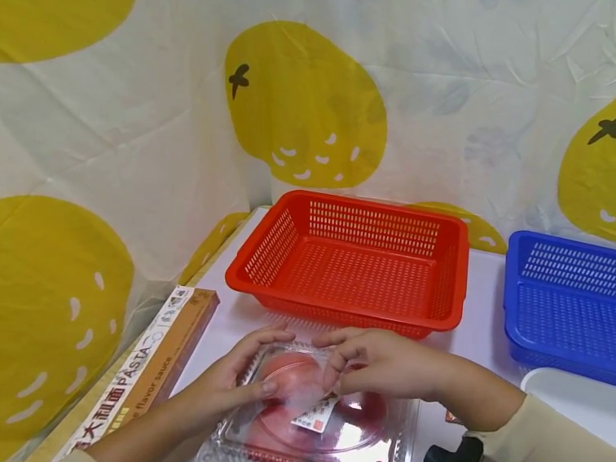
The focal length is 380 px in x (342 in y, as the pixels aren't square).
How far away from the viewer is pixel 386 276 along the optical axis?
700 millimetres

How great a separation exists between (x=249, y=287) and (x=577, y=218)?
0.558m

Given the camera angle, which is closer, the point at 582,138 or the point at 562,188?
the point at 582,138

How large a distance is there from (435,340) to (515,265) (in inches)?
7.23

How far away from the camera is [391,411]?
419mm

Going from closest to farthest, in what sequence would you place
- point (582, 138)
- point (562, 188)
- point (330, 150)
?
point (582, 138) < point (562, 188) < point (330, 150)

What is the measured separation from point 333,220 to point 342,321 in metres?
0.238

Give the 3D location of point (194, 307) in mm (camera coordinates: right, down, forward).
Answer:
(-173, 132, 644)

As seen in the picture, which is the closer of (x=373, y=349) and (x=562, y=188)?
(x=373, y=349)

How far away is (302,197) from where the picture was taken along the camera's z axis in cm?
75.5

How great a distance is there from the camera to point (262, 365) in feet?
1.609

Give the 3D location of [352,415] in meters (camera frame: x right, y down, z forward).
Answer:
(0.051, 0.234, 0.436)

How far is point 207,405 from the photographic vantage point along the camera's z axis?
1.412 feet

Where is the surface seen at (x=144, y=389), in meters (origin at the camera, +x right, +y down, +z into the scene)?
(-0.207, 0.227, 0.544)

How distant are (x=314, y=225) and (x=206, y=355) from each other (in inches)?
12.48

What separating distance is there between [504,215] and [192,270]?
22.60 inches

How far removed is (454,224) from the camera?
0.649 meters

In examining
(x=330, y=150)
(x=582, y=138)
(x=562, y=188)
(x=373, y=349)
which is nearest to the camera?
(x=373, y=349)

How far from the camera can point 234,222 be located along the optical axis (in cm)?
83.0

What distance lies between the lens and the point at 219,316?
668 millimetres

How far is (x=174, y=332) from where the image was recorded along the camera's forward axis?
1.997ft

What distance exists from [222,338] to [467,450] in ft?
1.341
